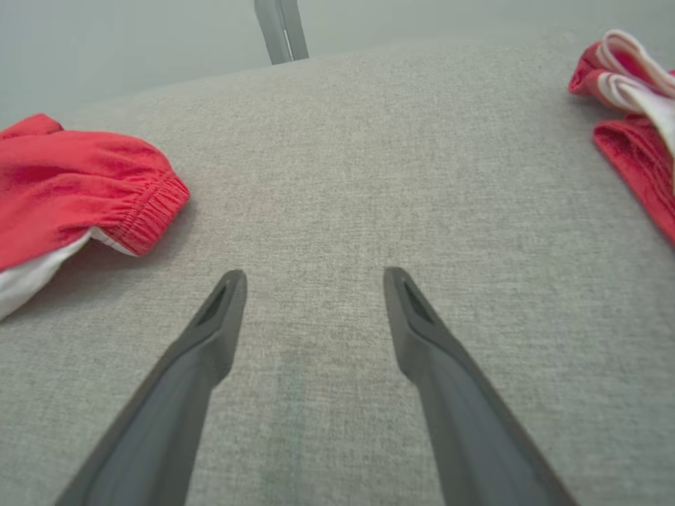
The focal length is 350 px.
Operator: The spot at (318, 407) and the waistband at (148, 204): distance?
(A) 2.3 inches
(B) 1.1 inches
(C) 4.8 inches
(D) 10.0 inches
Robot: C
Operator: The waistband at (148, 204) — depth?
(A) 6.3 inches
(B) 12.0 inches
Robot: A
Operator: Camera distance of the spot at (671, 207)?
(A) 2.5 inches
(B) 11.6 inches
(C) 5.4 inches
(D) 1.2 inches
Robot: C
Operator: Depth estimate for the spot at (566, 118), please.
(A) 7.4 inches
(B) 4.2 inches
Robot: A
